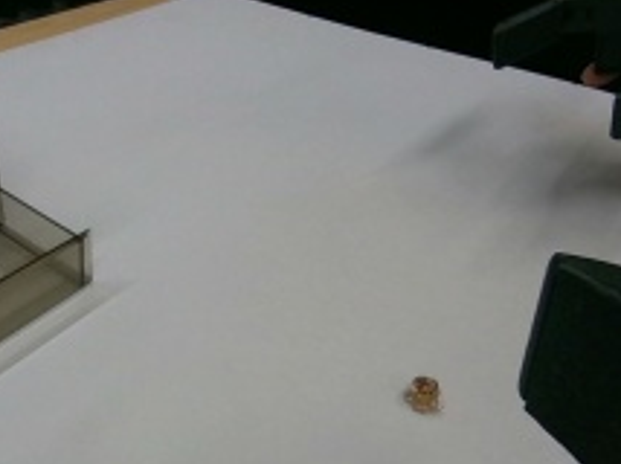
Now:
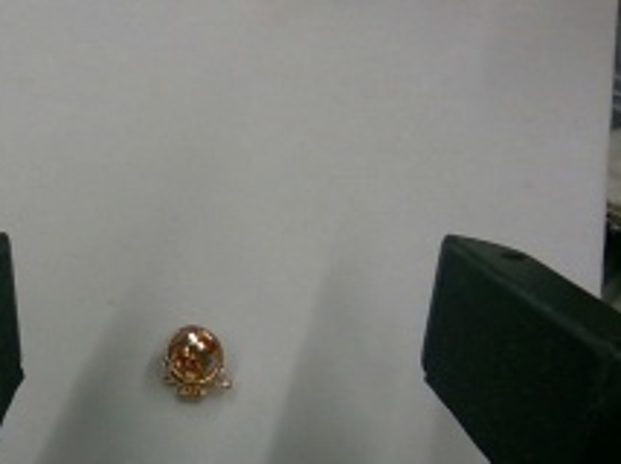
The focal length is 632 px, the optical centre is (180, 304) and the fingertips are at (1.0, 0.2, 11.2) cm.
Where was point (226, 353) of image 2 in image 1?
[441, 393]
